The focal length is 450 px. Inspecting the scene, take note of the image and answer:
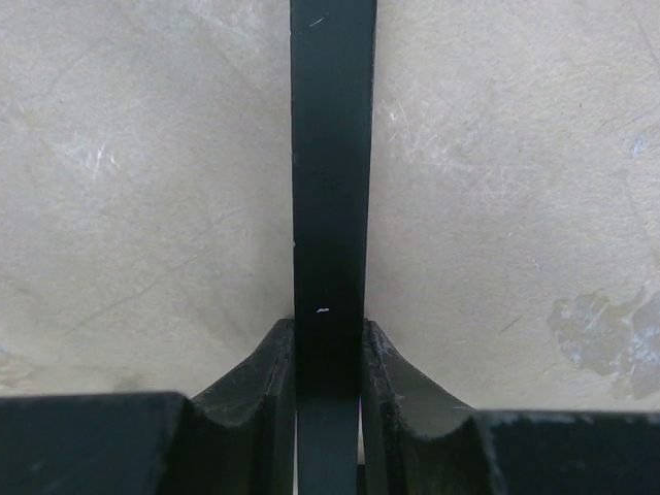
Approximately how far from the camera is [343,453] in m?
0.145

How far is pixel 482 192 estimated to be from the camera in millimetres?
138

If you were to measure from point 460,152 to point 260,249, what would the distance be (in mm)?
68

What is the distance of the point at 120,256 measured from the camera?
0.144 metres

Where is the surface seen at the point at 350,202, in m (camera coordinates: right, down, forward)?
(0.006, -0.012, 0.125)

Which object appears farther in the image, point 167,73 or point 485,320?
point 485,320

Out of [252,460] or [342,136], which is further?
[342,136]

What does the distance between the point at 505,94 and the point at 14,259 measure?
160mm

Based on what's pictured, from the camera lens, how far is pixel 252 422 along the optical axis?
65 mm

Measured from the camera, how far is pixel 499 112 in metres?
0.130

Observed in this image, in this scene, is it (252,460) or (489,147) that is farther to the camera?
(489,147)

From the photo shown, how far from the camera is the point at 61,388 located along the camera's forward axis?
0.160m

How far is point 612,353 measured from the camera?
15.8cm

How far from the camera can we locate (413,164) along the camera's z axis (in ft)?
0.442

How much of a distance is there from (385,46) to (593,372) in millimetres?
135

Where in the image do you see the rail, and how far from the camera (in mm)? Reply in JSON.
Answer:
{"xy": [332, 186], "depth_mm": 124}

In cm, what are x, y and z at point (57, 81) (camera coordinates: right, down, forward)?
(-7.6, -4.6, 12.6)

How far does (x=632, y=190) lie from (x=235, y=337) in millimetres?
137
